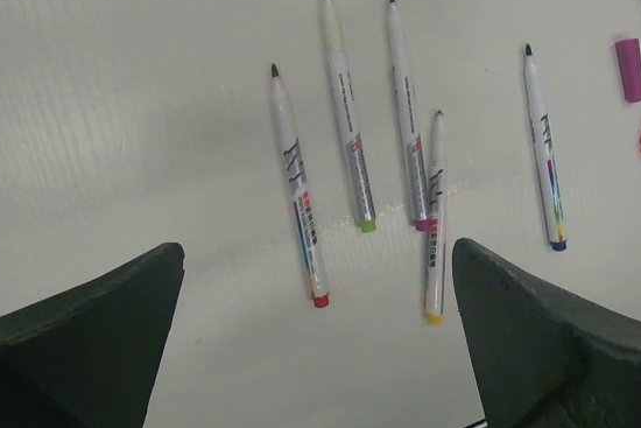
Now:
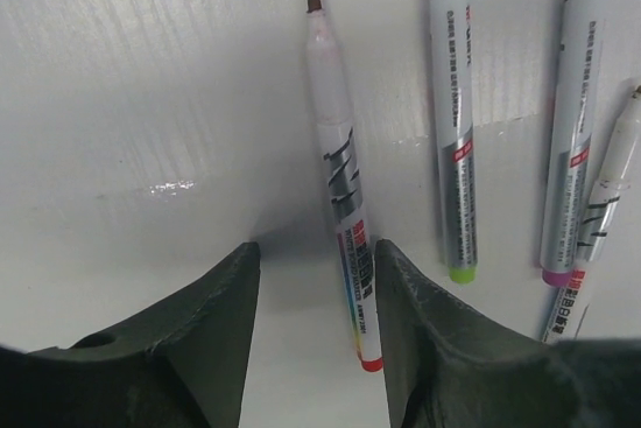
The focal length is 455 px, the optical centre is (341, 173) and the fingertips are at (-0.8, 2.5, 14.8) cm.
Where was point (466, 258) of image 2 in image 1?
[369, 213]
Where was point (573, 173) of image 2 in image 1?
[415, 155]
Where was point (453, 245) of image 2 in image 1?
[360, 204]
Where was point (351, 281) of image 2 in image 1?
[303, 233]
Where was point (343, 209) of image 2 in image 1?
[295, 184]
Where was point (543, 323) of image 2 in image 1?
[423, 260]
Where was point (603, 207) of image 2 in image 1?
[436, 176]
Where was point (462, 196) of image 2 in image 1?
[360, 172]
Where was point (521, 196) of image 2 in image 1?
[393, 175]
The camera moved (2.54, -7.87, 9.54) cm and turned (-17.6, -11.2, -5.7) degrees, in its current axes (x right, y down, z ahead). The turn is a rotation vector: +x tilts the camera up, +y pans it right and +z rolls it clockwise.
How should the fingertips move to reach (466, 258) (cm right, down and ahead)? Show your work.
In image 1: (369, 213)
Lens distortion: small
Corrected for the turn = (369, 213) rotated by (17.6, 11.2, 5.7) degrees = (465, 78)
Disparity in y = 78 - 258 = -180 px
Pixels from centre = 78 - 173 = -95 px
Depth = (focal length * move down - pixels from centre * move ahead) / disparity = (455 * (-7.87) - (-95) * 9.54) / (-180) = (-3580.85 - (-906.3)) / (-180) = -2674.55 / (-180) = 14.9 cm
Right of the camera = (x - centre x) * depth / focal length = (466 - 341) * 14.9 / 455 = 4.1 cm
Down from the camera = (y - centre y) * depth / focal length = (258 - 173) * 14.9 / 455 = 2.8 cm
From the fingertips = (right, down, depth) - fingertips = (4.1, 2.8, 14.9) - (-0.8, 2.5, 14.8) = (4.9, 0.3, 0.1) cm
Would the fingertips close on that exact spot? maybe
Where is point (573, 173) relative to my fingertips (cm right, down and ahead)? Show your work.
In image 1: (415, 155)
Lens distortion: small
Corrected for the turn = (415, 155) rotated by (17.6, 11.2, 5.7) degrees = (528, 17)
Disparity in y = 17 - 173 = -156 px
Pixels from centre = 17 - 173 = -156 px
Depth = (focal length * move down - pixels from centre * move ahead) / disparity = (455 * (-7.87) - (-156) * 9.54) / (-156) = (-3580.85 - (-1488.24)) / (-156) = -2092.61 / (-156) = 13.4 cm
Right of the camera = (x - centre x) * depth / focal length = (573 - 341) * 13.4 / 455 = 6.8 cm
Down from the camera = (y - centre y) * depth / focal length = (173 - 173) * 13.4 / 455 = 0.0 cm
From the fingertips = (right, down, depth) - fingertips = (6.8, 0.0, 13.4) - (-0.8, 2.5, 14.8) = (7.6, -2.5, -1.4) cm
Would the fingertips close on that exact spot? no
